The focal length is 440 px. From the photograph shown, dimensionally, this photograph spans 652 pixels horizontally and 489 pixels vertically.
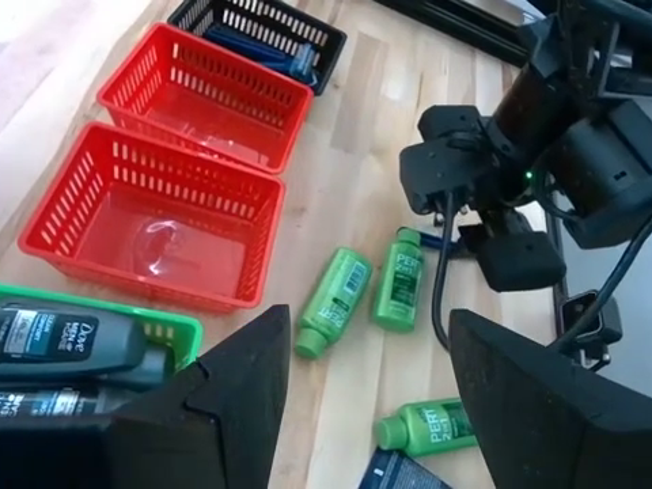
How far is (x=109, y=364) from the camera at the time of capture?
242 mm

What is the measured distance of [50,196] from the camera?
0.285 metres

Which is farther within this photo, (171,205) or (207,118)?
(207,118)

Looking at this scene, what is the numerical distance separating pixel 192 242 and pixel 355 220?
0.155m

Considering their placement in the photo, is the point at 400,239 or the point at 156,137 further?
the point at 400,239

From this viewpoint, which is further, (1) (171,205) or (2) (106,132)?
(1) (171,205)

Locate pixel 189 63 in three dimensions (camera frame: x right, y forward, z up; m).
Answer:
(-0.128, 0.413, 0.170)

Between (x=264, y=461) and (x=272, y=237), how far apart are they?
0.249 meters

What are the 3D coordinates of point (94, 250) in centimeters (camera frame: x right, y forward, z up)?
(-17.5, 33.3, -0.5)

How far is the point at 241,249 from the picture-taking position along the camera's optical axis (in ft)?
1.225

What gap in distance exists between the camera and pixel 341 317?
34.7 centimetres

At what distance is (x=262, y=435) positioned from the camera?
0.262ft

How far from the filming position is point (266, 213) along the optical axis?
0.353 meters

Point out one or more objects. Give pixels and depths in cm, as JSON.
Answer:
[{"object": "black basket", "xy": [249, 22], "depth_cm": 48.5}]

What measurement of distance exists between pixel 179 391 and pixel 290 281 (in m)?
0.311

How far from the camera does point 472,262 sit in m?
0.450

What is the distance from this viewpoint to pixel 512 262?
0.326m

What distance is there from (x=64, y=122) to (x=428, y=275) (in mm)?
354
